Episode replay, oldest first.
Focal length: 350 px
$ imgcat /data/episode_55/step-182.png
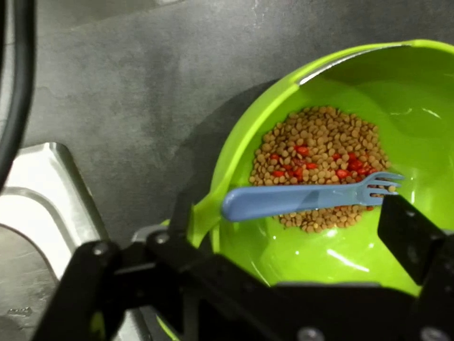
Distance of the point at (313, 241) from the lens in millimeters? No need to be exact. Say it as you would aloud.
two hundred seventy-two millimetres

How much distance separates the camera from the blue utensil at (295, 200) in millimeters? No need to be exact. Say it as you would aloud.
one hundred ninety-three millimetres

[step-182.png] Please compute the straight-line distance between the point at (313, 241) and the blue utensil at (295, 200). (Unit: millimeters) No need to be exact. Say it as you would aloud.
ninety-four millimetres

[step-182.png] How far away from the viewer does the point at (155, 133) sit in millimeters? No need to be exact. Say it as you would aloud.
two hundred thirty-four millimetres

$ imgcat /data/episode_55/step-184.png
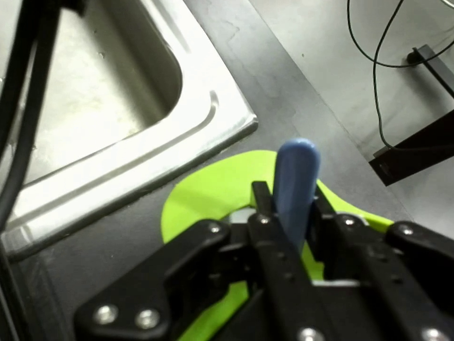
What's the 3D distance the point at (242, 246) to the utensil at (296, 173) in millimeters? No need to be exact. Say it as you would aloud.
forty-two millimetres

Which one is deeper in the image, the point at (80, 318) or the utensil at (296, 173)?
the utensil at (296, 173)

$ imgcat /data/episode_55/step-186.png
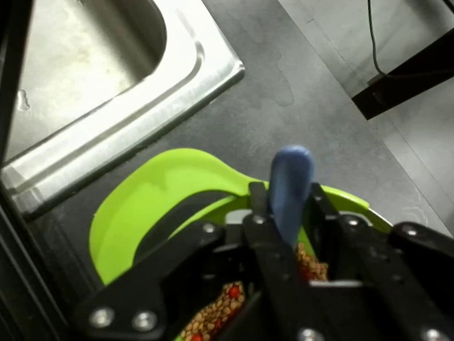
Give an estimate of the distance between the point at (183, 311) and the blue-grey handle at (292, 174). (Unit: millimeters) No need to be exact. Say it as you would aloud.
seventy-nine millimetres

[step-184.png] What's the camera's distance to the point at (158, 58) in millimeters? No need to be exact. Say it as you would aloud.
three hundred thirty-three millimetres

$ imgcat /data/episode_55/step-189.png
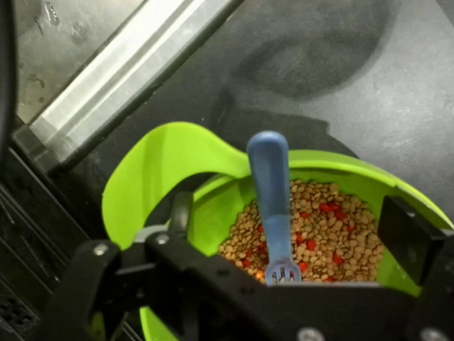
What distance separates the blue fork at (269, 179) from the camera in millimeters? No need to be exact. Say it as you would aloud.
one hundred sixty-three millimetres

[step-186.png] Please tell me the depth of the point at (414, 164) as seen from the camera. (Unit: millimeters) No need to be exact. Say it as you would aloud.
one thousand three hundred two millimetres

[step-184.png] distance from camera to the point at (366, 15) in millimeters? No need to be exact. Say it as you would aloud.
one thousand five hundred forty-six millimetres

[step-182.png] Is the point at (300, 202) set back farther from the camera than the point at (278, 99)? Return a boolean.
true

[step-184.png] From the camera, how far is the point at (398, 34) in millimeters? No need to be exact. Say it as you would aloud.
one thousand five hundred thirty-nine millimetres

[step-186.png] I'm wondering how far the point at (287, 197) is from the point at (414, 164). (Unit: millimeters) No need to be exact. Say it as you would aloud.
one thousand three hundred twenty-five millimetres

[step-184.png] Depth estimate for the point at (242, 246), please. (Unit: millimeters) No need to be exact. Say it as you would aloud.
one hundred twenty millimetres

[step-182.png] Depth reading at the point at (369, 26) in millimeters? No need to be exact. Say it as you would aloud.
two hundred fifty millimetres

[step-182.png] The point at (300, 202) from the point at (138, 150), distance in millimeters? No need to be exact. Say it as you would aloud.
one hundred thirteen millimetres

